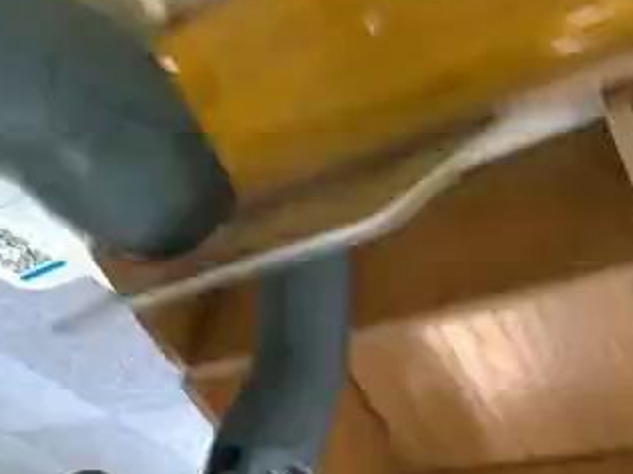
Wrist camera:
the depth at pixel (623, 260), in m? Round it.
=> 0.14 meters.
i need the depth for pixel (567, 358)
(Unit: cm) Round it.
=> 21 centimeters.
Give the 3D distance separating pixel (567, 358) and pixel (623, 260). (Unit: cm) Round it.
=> 7 centimeters.
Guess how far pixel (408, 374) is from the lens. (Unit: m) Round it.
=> 0.23 meters.
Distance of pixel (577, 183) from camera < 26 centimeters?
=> Yep.
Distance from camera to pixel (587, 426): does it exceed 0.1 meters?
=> Yep.
